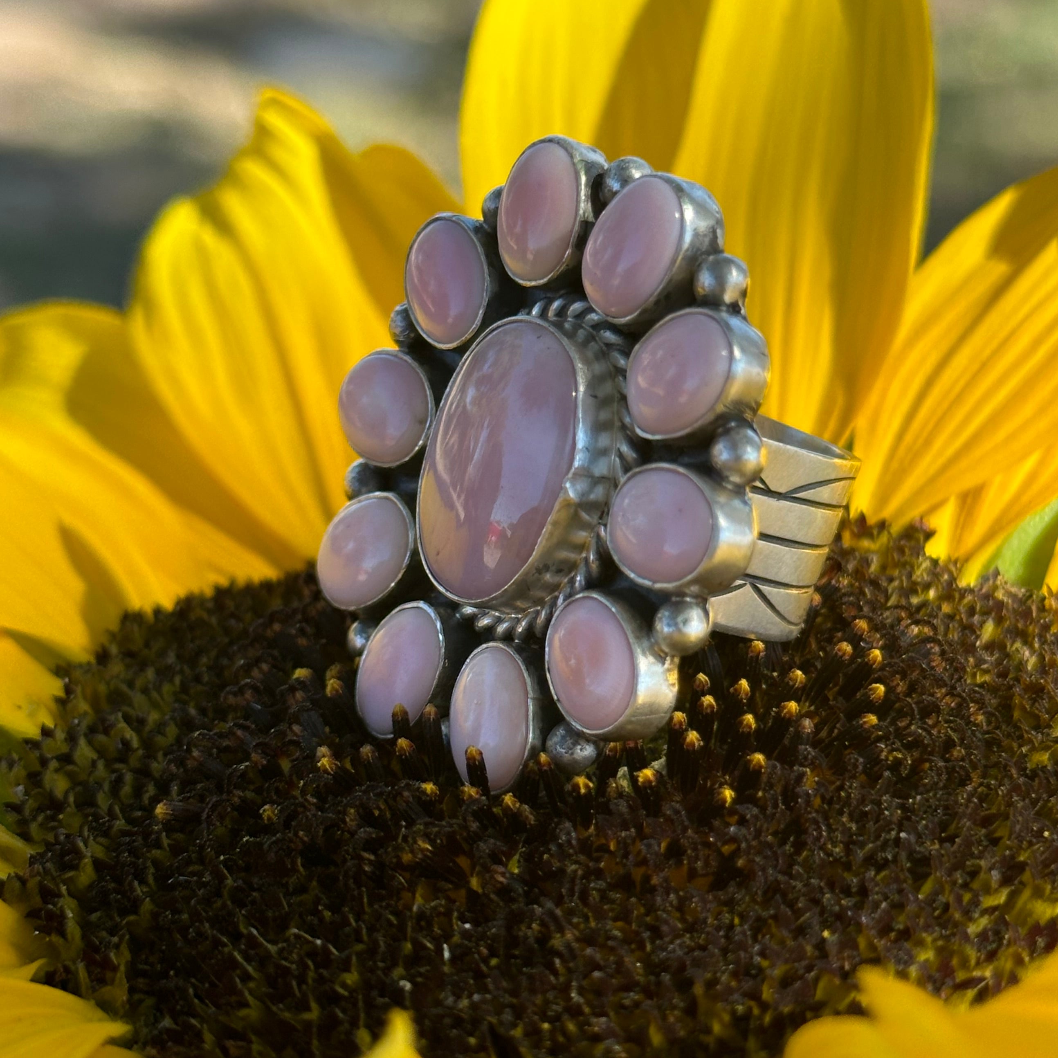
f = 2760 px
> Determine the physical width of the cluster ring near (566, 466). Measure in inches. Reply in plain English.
The cluster ring near (566, 466) has a width of 1.2 inches.
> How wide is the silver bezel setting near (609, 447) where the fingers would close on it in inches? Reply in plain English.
A gripper closing on the silver bezel setting near (609, 447) needs an opening of about 1.2 inches.
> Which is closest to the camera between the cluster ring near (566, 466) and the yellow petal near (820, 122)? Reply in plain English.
Weighing the cluster ring near (566, 466) against the yellow petal near (820, 122) for camera distance, the nearer is the cluster ring.
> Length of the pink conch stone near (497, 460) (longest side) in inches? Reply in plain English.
In the real world, the longest dimension of the pink conch stone near (497, 460) is about 0.7 inches.
